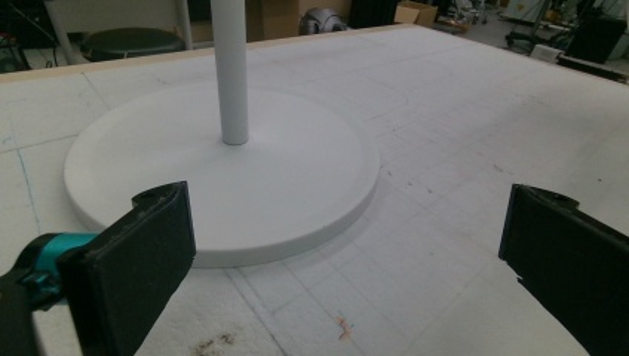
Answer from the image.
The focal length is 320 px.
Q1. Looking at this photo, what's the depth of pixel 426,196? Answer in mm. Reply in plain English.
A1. Maybe 219mm.

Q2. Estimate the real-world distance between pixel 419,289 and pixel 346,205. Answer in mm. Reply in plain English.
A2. About 59mm, straight-line.

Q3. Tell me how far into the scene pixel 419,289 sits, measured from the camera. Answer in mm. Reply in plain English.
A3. Estimated at 159mm.

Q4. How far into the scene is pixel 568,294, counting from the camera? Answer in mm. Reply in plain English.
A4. The camera is 68mm from pixel 568,294.

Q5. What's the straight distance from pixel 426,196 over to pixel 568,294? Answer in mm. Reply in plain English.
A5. roughly 153mm

